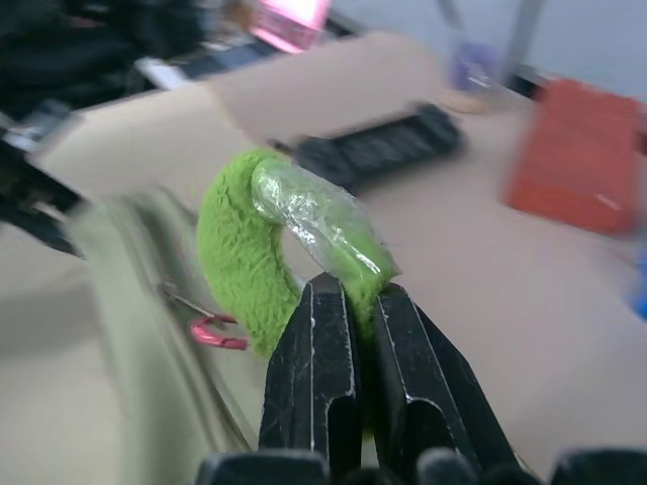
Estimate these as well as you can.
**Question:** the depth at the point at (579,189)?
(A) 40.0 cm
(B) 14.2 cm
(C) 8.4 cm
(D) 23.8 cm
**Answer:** A

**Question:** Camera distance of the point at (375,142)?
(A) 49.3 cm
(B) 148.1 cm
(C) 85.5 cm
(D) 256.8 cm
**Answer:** A

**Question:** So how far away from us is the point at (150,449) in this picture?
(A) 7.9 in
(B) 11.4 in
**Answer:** A

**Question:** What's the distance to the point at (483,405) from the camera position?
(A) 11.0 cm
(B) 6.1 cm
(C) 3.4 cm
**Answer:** B

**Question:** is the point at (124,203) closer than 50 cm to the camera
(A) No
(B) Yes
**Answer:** B

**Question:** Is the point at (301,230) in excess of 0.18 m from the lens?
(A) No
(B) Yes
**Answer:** A

